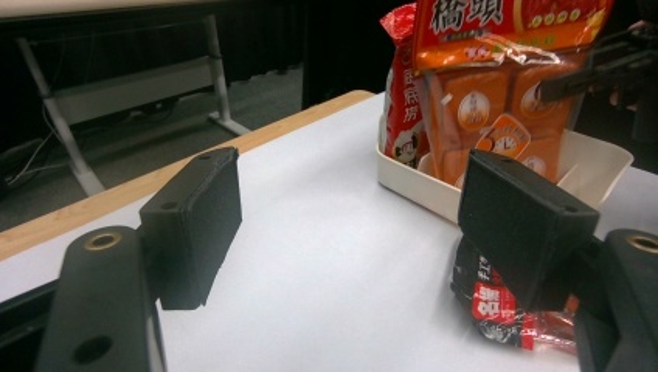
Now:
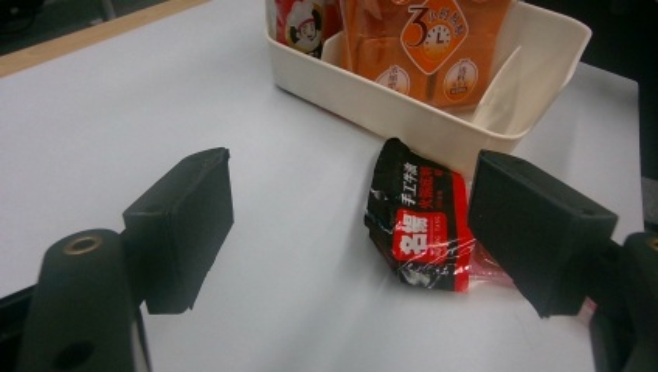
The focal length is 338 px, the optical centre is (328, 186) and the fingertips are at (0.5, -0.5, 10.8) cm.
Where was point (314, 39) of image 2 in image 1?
[411, 154]
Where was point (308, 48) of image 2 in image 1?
[406, 160]
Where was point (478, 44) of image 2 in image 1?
[542, 146]
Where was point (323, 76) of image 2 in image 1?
[415, 180]
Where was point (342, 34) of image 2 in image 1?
[431, 151]
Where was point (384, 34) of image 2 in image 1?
[462, 147]
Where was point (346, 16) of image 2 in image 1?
[431, 137]
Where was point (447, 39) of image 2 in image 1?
[513, 145]
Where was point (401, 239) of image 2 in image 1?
[478, 304]
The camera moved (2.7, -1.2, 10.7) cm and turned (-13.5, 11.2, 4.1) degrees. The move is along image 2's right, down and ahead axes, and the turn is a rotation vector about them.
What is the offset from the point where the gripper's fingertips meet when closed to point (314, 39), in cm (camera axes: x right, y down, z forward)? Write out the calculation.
Same point in image 1: (411, 154)
Lens distortion: small
Corrected for the turn = (411, 154) rotated by (13.5, -11.2, -4.1) degrees = (340, 68)
Disparity in y = 68 − 39 = 29 px
Pixels from centre = 68 − 186 = -118 px
Depth = (focal length × move down − pixels from centre × move ahead) ÷ disparity = (338 × (-1.2) − (-118) × 10.7) ÷ 29 = (-405.6 − (-1262.6)) ÷ 29 = 857 ÷ 29 = 29.6 cm
Right of the camera = (x − centre x) × depth ÷ focal length = (314 − 328) × 29.6 ÷ 338 = -1.2 cm
Down from the camera = (y − centre y) × depth ÷ focal length = (39 − 186) × 29.6 ÷ 338 = -12.9 cm
From the fingertips = (right, down, depth) − fingertips = (-1.2, -12.9, 29.6) − (0.5, -0.5, 10.8) = (-1.7, -12.4, 18.8) cm
Between the fingers? no
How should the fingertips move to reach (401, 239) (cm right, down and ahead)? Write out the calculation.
Same point in image 1: (478, 304)
Lens distortion: small
Corrected for the turn = (478, 304) rotated by (13.5, -11.2, -4.1) degrees = (404, 208)
Disparity in y = 208 − 239 = -31 px
Pixels from centre = 208 − 186 = 22 px
Depth = (focal length × move down − pixels from centre × move ahead) ÷ disparity = (338 × (-1.2) − 22 × 10.7) ÷ (-31) = (-405.6 − 235.4) ÷ (-31) = -641 ÷ (-31) = 20.7 cm
Right of the camera = (x − centre x) × depth ÷ focal length = (401 − 328) × 20.7 ÷ 338 = 4.5 cm
Down from the camera = (y − centre y) × depth ÷ focal length = (239 − 186) × 20.7 ÷ 338 = 3.2 cm
From the fingertips = (right, down, depth) − fingertips = (4.5, 3.2, 20.7) − (0.5, -0.5, 10.8) = (4.0, 3.7, 9.9) cm
Between the fingers? no
